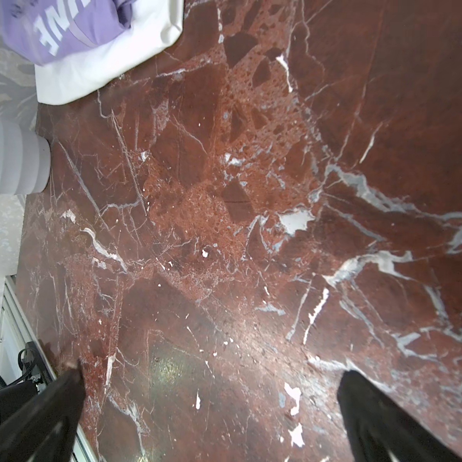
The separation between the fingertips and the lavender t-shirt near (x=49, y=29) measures 15 inches.
